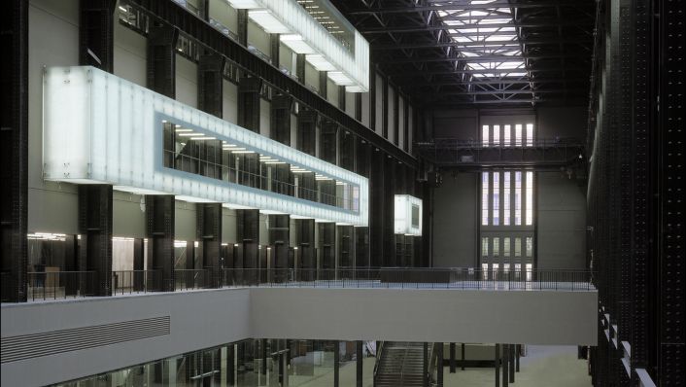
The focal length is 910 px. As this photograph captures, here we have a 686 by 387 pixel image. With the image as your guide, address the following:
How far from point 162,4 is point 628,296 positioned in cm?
2521

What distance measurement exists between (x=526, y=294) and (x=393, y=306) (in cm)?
721

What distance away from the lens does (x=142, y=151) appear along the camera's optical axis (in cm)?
3769

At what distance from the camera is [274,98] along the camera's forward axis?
60562 millimetres

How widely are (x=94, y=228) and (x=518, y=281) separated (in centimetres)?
2355

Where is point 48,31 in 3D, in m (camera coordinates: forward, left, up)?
(34.97, 11.33, 6.22)

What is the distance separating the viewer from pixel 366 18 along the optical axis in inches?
2963

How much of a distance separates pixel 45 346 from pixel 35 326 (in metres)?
0.87

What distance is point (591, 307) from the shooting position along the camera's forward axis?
48.1m

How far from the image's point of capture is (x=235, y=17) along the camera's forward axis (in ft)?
175

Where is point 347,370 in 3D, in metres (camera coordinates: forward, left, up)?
(54.00, -0.26, -10.52)

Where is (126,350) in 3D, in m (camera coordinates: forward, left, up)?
(34.81, 8.27, -6.00)

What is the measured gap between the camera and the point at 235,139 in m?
47.7

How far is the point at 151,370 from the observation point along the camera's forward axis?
38469mm

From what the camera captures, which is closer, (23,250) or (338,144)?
(23,250)

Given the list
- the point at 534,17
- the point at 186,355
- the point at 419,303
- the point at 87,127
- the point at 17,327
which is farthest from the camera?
the point at 534,17

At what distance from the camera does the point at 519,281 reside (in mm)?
49500

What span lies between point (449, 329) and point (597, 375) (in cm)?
1066

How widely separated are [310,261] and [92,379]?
33591 millimetres

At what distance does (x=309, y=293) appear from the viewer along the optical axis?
50531mm

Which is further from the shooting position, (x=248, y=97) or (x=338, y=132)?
(x=338, y=132)

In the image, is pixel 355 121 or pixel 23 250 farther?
pixel 355 121

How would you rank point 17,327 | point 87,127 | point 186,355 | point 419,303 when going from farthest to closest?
point 419,303 > point 186,355 > point 87,127 > point 17,327
